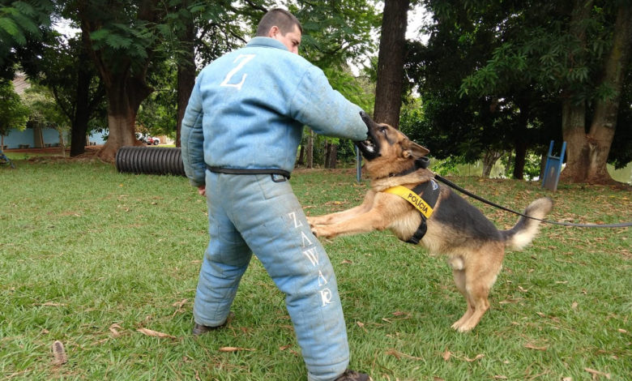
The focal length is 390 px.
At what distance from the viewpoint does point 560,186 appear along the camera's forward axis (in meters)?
11.0

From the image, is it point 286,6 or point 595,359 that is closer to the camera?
point 595,359

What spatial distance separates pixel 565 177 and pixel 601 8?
497 cm

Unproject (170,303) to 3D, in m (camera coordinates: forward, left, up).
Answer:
(3.65, 1.35, -1.05)

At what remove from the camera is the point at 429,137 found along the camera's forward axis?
1873 cm

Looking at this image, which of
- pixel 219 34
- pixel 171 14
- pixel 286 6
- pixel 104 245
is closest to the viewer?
pixel 104 245

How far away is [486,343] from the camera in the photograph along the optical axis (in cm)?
320

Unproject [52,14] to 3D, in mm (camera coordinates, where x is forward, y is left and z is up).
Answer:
(10945, 7346, 4886)

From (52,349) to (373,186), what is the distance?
8.93ft

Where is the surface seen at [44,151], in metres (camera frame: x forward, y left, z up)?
(34.38, 23.78, 3.37)

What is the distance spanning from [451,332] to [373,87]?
30911 mm

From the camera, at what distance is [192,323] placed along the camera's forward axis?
11.0 feet

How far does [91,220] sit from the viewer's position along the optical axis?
21.5 feet

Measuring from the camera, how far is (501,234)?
144 inches

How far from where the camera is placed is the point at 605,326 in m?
3.46

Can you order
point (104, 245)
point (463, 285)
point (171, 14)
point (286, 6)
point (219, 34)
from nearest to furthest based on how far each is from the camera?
point (463, 285), point (104, 245), point (171, 14), point (286, 6), point (219, 34)

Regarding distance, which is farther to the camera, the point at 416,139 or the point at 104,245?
the point at 416,139

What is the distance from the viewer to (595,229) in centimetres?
692

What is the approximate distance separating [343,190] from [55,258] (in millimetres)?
6539

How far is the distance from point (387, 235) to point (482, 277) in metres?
2.89

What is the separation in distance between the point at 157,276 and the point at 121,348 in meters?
1.32

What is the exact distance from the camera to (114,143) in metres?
16.5

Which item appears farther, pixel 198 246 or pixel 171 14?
pixel 171 14
